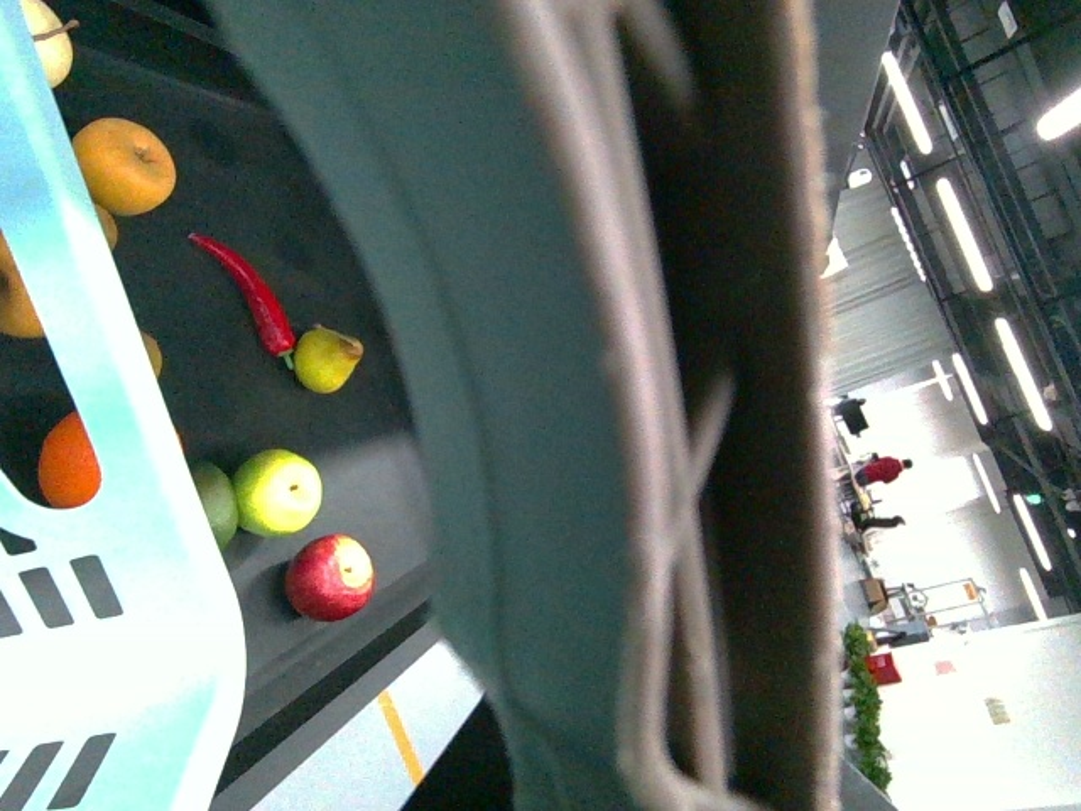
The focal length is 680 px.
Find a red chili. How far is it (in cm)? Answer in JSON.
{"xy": [276, 333], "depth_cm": 71.5}
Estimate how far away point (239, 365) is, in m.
0.684
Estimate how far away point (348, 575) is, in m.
0.638
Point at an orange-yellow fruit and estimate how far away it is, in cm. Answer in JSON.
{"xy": [129, 169], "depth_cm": 57.5}
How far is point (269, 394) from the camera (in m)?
0.703
